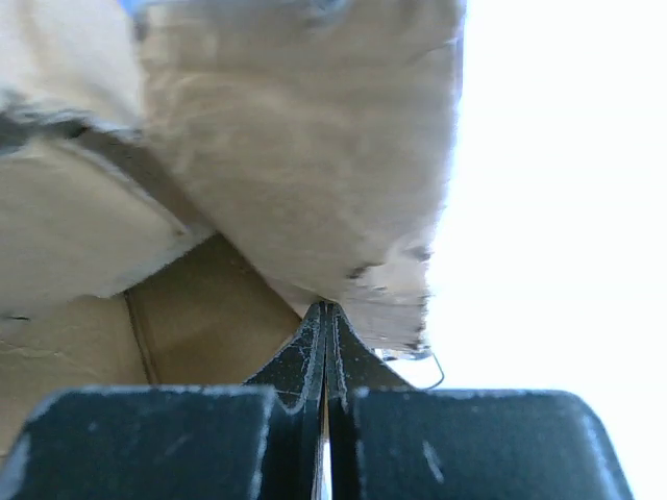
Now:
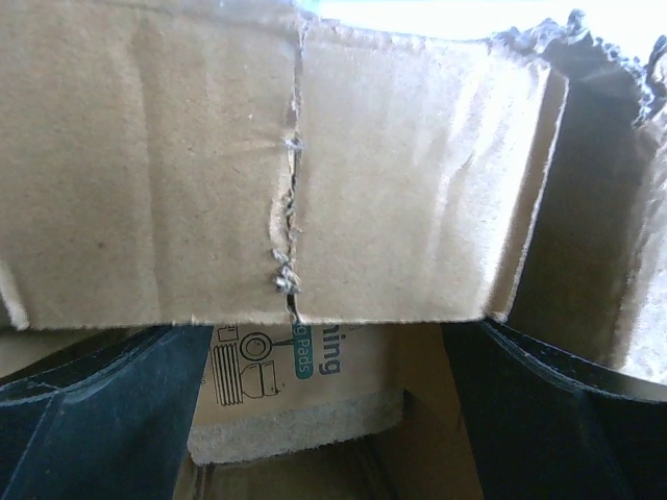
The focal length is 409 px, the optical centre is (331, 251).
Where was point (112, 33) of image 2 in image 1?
out of view
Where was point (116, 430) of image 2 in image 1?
on the gripper
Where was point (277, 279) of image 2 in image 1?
moved
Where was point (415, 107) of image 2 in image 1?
out of view
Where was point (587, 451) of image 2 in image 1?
on the gripper
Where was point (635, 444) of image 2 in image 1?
on the gripper
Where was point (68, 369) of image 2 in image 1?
on the gripper
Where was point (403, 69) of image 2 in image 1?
out of view
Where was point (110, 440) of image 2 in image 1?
on the gripper
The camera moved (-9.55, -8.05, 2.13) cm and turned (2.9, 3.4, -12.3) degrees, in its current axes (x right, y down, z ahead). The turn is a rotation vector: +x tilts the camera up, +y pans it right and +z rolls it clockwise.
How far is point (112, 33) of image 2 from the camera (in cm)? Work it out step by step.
Match in image 1: out of view, so can't triangulate
Depth by eye ~ 6.7 cm
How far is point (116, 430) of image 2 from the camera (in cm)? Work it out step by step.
Match in image 1: it moves with the camera, so can't triangulate
Depth by eye ~ 8.2 cm
